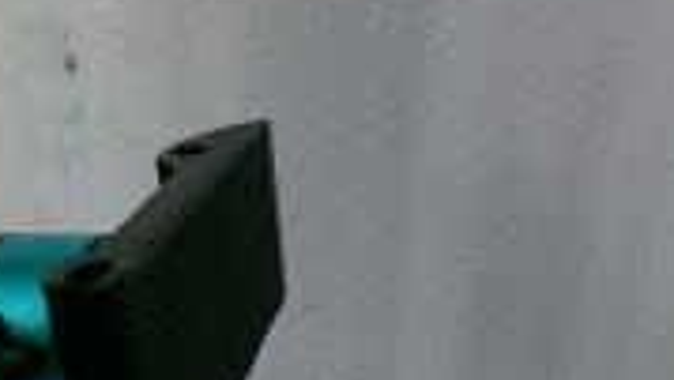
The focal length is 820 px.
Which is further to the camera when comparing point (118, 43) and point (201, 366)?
point (118, 43)

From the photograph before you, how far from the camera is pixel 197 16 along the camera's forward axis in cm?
20.5

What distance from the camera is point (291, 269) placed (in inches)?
8.63

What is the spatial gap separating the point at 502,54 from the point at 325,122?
0.047 meters

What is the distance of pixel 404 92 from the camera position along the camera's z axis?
19.7 cm

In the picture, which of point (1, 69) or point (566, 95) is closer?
point (566, 95)

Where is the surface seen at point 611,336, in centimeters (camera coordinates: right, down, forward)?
(7.1, 3.8, 20.3)

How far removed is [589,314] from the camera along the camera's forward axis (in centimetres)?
20.3

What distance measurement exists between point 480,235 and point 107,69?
101 mm

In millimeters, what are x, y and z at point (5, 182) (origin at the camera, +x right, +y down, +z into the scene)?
(-84, -2, 234)

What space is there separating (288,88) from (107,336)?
135mm

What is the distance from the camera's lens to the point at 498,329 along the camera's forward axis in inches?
8.30

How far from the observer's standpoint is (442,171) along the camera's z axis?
201 millimetres

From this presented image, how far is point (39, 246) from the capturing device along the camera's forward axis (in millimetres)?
89

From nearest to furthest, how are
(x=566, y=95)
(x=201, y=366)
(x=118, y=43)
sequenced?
(x=201, y=366) < (x=566, y=95) < (x=118, y=43)

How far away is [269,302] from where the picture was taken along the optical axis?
0.364 feet

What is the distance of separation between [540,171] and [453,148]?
22 mm

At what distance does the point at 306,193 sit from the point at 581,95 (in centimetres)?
7.3

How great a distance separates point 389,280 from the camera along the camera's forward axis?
0.703ft

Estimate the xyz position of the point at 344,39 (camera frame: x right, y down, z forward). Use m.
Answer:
(0.002, -0.036, 0.197)

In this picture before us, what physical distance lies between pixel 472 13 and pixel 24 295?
0.129 m

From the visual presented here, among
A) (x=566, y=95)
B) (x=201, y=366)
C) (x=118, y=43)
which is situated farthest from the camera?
(x=118, y=43)
